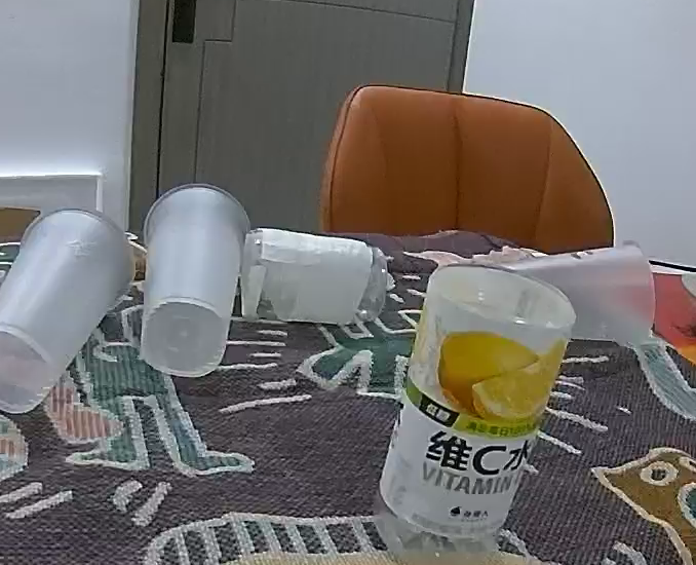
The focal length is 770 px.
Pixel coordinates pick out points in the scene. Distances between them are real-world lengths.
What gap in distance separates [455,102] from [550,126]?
15.6cm

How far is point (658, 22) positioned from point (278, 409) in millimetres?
1238

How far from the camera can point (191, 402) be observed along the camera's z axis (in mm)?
435

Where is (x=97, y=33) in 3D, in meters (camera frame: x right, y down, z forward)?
(-0.593, -0.625, 1.730)

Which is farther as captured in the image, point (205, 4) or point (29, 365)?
point (205, 4)

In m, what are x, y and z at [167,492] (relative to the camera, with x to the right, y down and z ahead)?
(-0.086, 0.099, 0.348)

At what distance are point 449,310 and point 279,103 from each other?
1727 mm

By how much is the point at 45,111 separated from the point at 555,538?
171.9 centimetres

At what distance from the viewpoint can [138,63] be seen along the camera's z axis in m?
1.786

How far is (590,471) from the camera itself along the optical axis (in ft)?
1.389

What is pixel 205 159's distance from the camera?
1.922 meters

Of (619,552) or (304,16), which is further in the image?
(304,16)

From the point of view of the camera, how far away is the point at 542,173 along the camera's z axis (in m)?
1.140

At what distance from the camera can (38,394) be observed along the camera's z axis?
1.290ft

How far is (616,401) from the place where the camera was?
0.522m

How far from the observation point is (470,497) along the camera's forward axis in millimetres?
304

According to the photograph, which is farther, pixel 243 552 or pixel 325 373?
pixel 325 373
